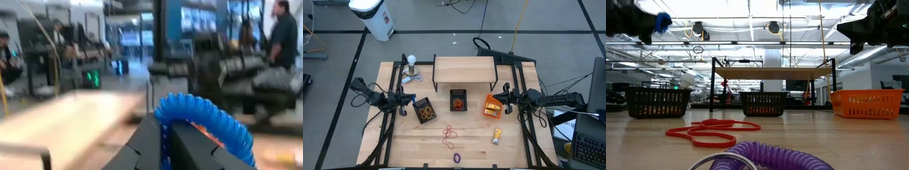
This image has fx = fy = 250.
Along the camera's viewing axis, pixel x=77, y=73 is 14.7 ft out.
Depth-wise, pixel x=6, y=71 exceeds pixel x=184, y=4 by 8.8 ft.
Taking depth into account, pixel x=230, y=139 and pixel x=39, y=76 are 15.0 ft apart.
